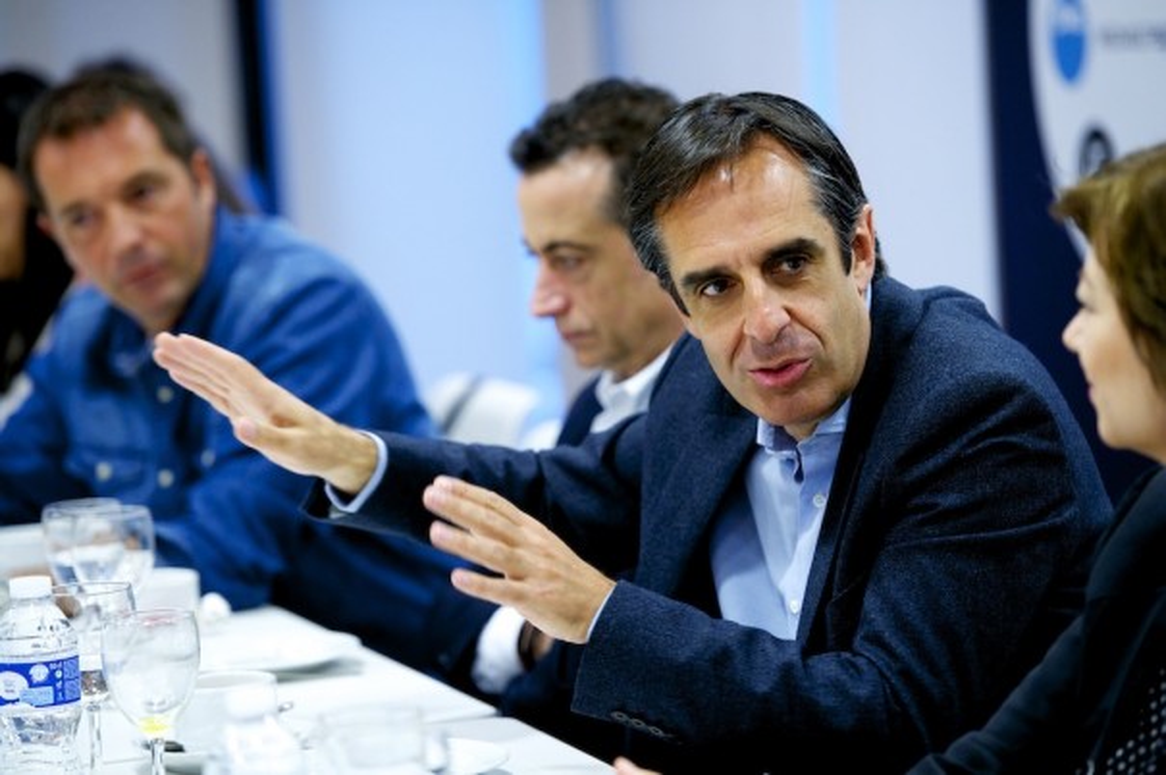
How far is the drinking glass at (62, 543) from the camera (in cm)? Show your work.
Opposite edges: (104, 497), (59, 583)
True span ≈ 7.7 cm
Span in pixels = √((104 - 59)² + (583 - 497)²) = 97 px
Focal length ≈ 4020 px
Distance from the camera = focal length × true span / span in pixels = 4020 × 7.7 / 97 = 319.1 cm
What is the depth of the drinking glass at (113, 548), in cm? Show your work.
Opposite edges: (134, 505), (134, 593)
True span ≈ 7.0 cm
Span in pixels = 593 - 505 = 88 px
Distance from the camera = focal length × true span / span in pixels = 4020 × 7.0 / 88 = 319.8 cm
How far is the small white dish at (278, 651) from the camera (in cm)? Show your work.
Opposite edges: (201, 648), (354, 652)
True span ≈ 12.1 cm
Span in pixels = √((354 - 201)² + (652 - 648)²) = 153 px
Distance from the camera = focal length × true span / span in pixels = 4020 × 12.1 / 153 = 317.9 cm
